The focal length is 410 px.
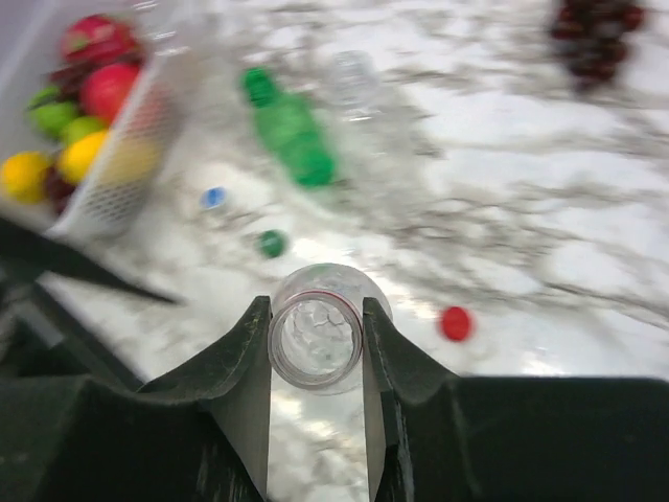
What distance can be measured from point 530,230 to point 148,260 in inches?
17.24

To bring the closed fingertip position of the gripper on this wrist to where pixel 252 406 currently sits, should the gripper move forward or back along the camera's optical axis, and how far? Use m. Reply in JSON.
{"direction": "back", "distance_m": 0.071}

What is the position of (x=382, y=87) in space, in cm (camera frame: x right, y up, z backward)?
(5.3, 19.7, -48.5)

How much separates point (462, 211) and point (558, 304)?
123mm

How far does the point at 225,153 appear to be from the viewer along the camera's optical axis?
52.7cm

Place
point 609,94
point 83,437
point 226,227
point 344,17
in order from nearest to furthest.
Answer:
point 83,437 → point 609,94 → point 226,227 → point 344,17

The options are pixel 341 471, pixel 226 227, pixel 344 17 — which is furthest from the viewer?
pixel 344 17

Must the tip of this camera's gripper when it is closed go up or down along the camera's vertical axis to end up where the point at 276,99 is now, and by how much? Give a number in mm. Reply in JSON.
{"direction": "up", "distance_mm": 149}

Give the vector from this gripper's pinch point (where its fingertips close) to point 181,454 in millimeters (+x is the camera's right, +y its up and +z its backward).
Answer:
(-14, -6, 97)

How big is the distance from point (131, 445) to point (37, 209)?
2.117ft

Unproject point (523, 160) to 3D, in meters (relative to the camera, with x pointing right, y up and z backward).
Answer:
(0.186, 0.093, -0.408)

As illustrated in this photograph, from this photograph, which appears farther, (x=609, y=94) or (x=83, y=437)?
(x=609, y=94)

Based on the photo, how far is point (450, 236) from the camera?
0.407 metres

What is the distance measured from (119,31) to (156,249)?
298 millimetres

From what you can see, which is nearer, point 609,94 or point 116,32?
point 609,94

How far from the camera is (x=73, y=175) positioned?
45.6cm

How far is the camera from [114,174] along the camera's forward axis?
470 millimetres

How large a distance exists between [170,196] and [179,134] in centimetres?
9.3

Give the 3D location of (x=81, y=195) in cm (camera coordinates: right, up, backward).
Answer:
(-27.1, 6.2, -43.1)

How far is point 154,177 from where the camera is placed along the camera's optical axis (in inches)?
21.47

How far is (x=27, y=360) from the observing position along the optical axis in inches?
18.87

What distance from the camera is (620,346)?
13.26 inches

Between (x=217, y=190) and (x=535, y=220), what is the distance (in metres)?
0.350

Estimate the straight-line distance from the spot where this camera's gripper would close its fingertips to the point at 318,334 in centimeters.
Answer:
2.0

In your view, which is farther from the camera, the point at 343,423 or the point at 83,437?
the point at 343,423

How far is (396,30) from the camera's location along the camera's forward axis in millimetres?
503

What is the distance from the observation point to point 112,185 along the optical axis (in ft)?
1.558
